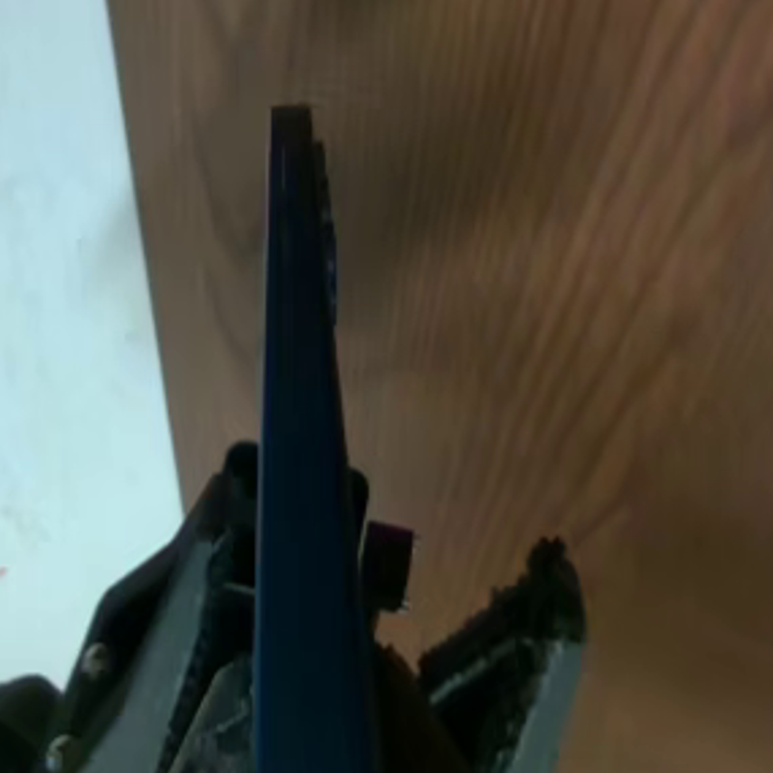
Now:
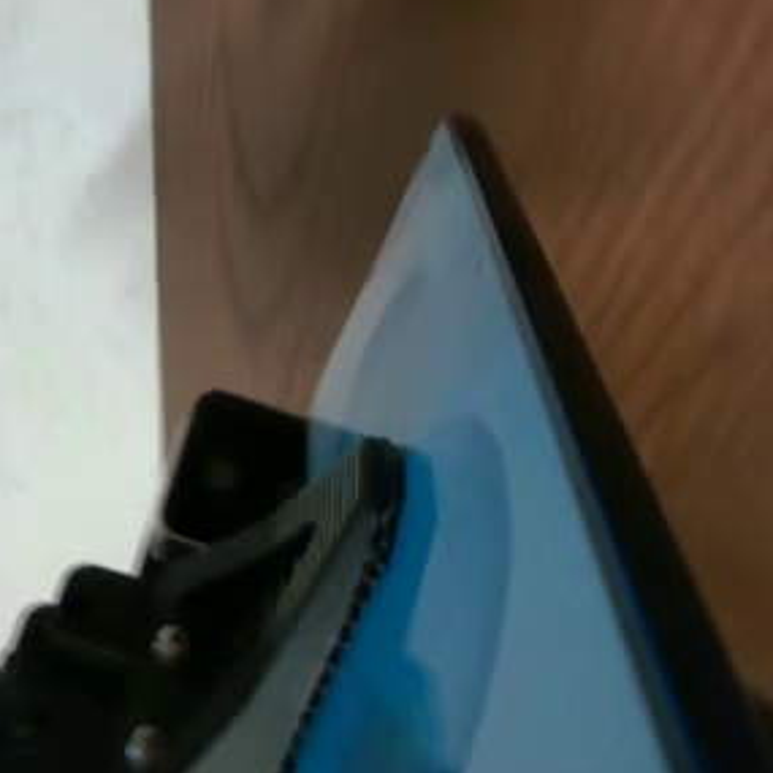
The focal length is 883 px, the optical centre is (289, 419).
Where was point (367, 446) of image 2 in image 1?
moved
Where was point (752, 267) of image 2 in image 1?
[692, 258]
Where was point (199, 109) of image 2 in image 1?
[174, 163]
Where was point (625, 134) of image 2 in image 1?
[561, 148]
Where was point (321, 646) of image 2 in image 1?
moved
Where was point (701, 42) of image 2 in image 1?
[616, 59]
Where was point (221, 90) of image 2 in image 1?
[192, 144]
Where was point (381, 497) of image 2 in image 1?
moved
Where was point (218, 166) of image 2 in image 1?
[197, 214]
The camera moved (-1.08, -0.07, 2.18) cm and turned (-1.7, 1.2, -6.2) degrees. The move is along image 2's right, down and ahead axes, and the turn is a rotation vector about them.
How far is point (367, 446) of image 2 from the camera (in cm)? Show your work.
In image 1: it moved, so can't triangulate
Depth by eye ≈ 12.8 cm
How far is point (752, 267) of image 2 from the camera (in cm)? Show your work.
In image 1: (692, 258)
Lens distortion: small
Corrected for the turn = (692, 258) rotated by (1.7, -1.2, 6.2) degrees = (688, 276)
Disparity in x = 688 - 752 = -64 px
Pixels from centre = 688 - 289 = 399 px
Depth = (focal length * move right - pixels from centre * move ahead) / disparity = (883 * (-1.08) - 399 * 2.18) / (-64) = (-953.64 - 869.82) / (-64) = -1823.46 / (-64) = 28.5 cm
